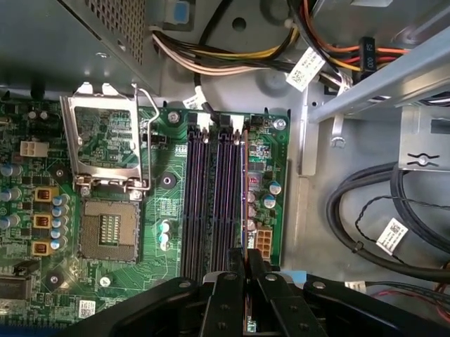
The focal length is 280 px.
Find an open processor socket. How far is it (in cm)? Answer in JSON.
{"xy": [106, 227], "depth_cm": 19.1}
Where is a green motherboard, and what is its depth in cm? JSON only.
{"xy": [165, 211], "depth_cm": 19.2}
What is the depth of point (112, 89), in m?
0.161
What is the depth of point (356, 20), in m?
0.149
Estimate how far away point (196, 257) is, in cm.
18.7
